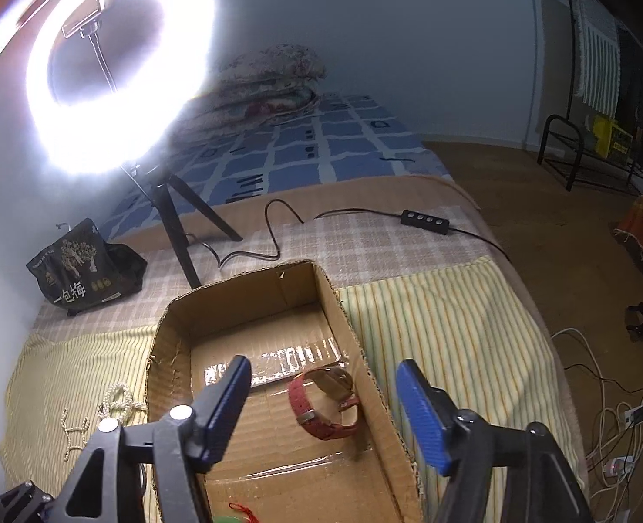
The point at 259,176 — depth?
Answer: Close to 600 mm.
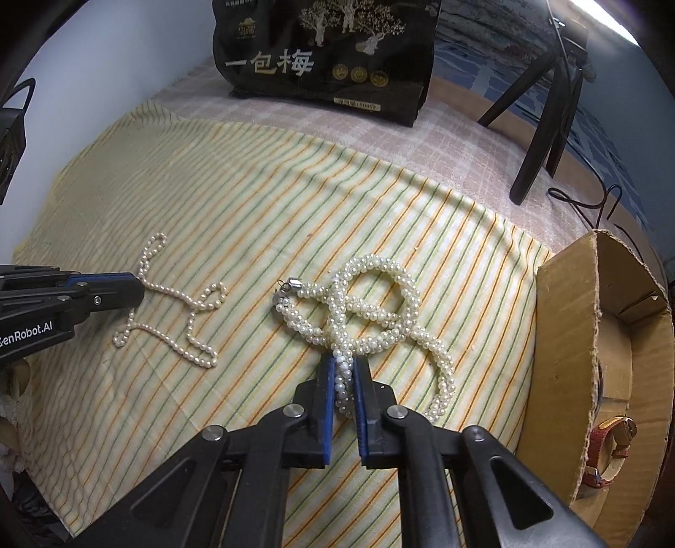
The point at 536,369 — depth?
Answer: Close to 117 mm.
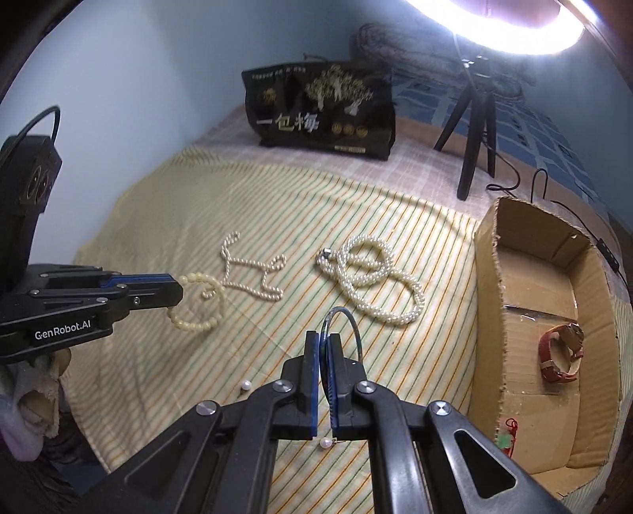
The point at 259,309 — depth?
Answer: Close to 216 mm.
